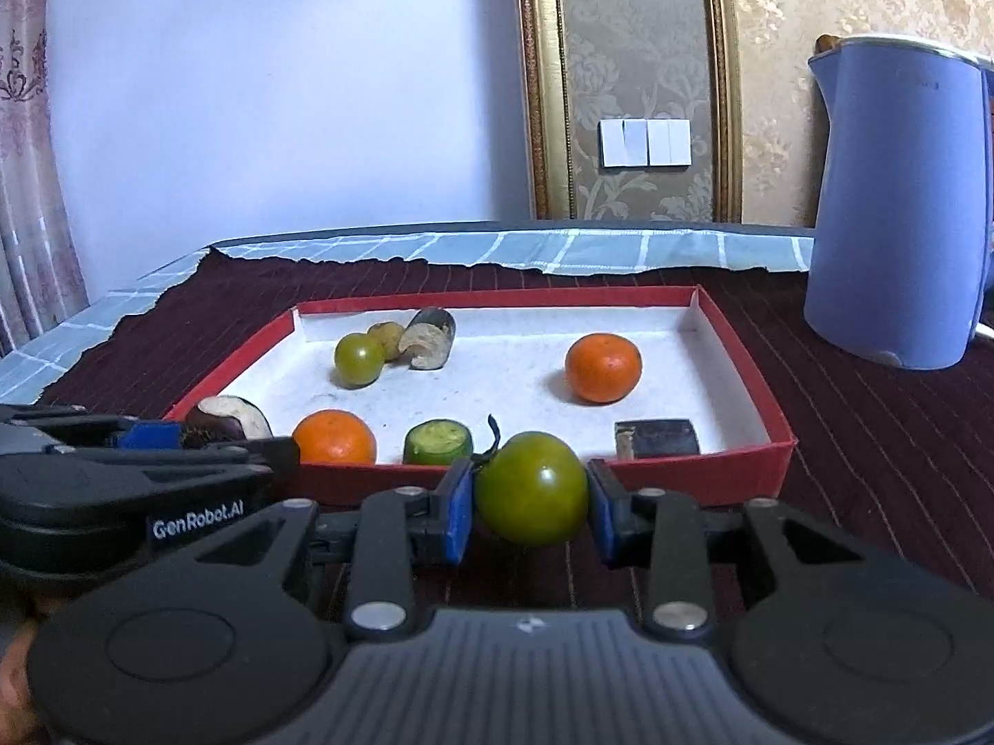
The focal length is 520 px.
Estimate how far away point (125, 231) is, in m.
0.990
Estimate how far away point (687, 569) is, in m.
0.067
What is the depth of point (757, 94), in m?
0.883
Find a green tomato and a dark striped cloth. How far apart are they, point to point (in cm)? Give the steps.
Green tomato: at (532, 489), depth ≈ 12.1 cm
Dark striped cloth: at (926, 442), depth ≈ 21.5 cm
Gap across the image ≈ 21.6 cm
Depth gap = 21.5 - 12.1 = 9.4 cm
Straight-line distance = √(gap across the image² + depth gap²) = √(21.6² + 9.4²) = 23.6 cm
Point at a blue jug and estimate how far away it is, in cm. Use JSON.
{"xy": [904, 262], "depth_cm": 27.2}
